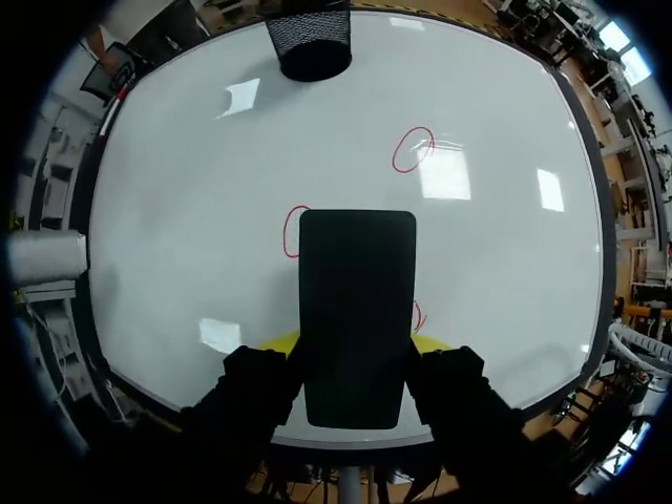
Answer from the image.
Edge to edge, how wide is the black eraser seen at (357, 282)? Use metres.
About 0.046 metres.
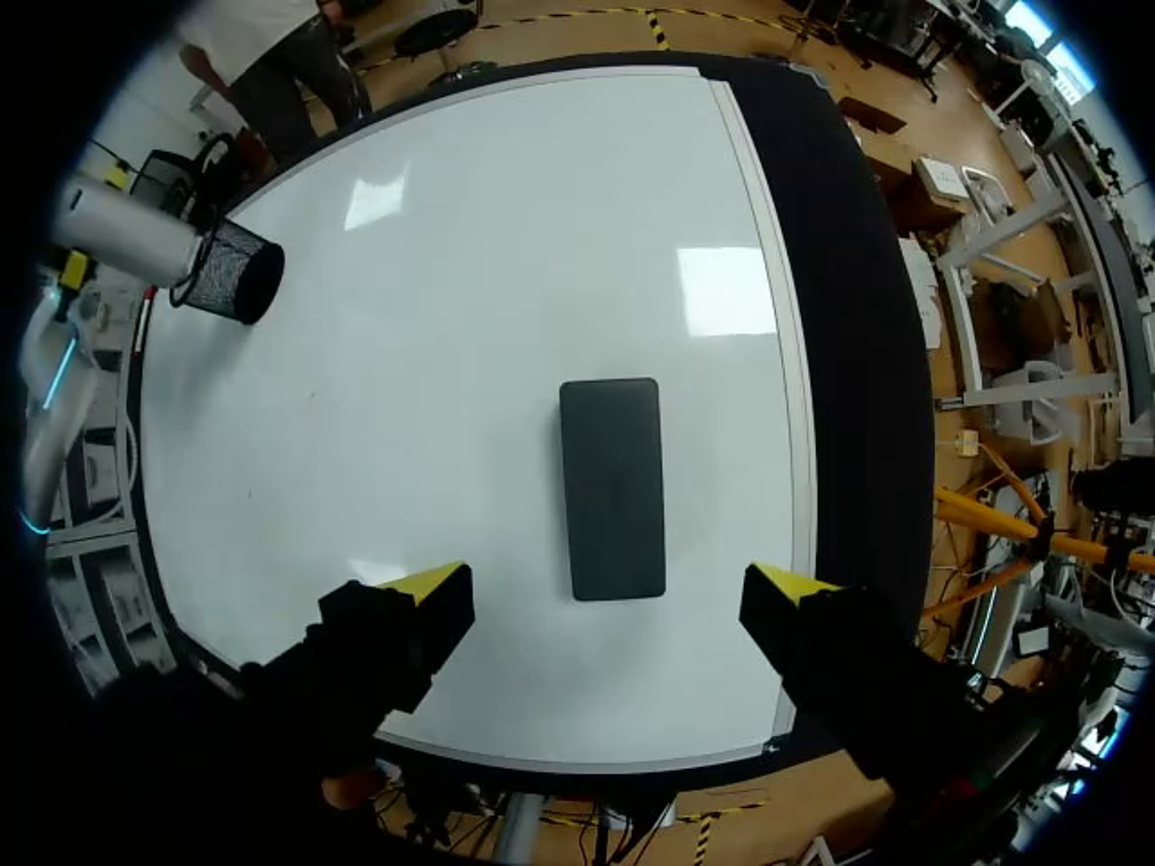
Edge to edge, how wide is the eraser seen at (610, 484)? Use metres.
About 0.047 metres.
